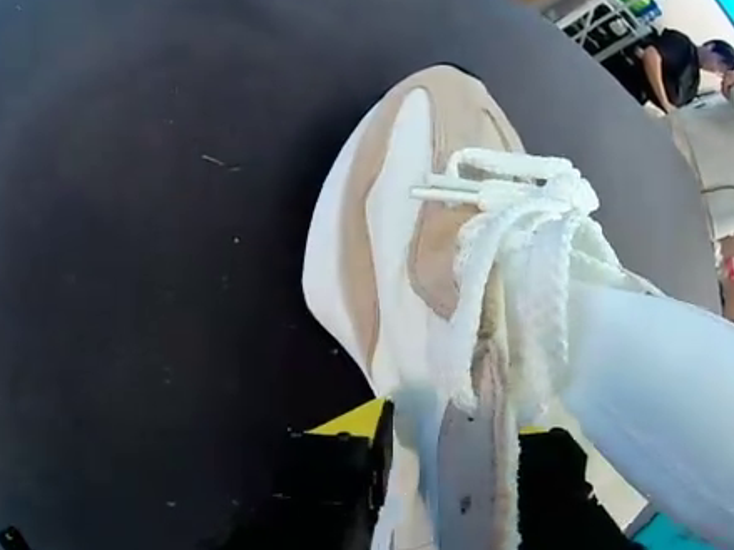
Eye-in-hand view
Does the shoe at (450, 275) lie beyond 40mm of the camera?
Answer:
Yep
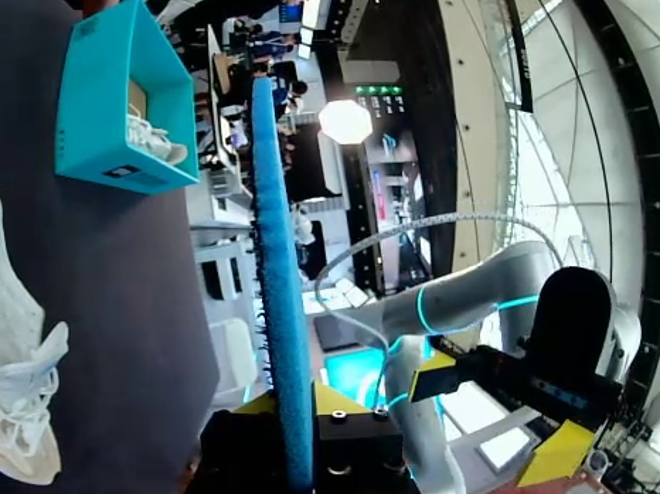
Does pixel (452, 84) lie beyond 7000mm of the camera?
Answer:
Nope
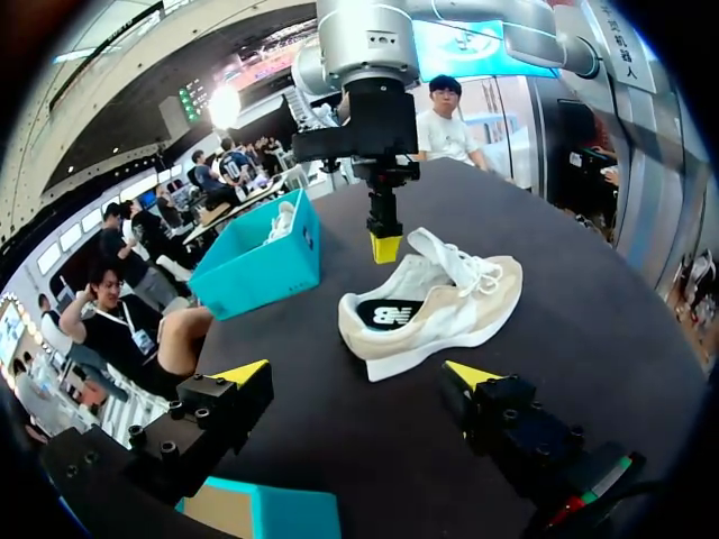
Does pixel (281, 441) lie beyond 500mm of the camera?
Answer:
Nope
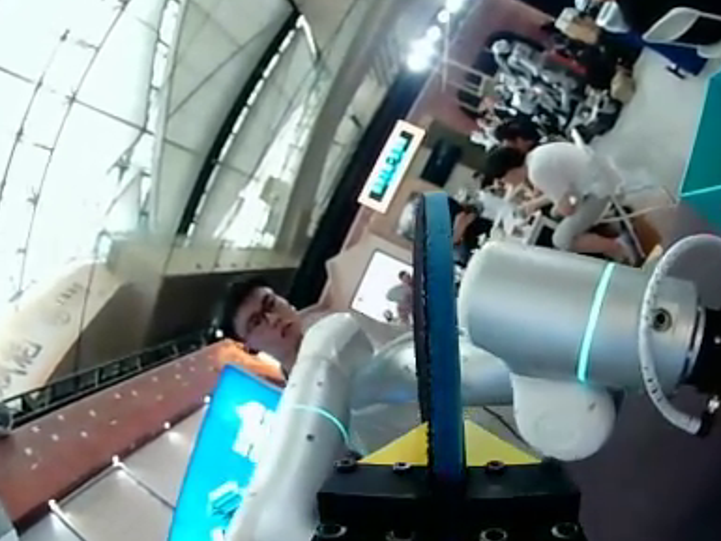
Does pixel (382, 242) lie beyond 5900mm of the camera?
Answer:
Yep
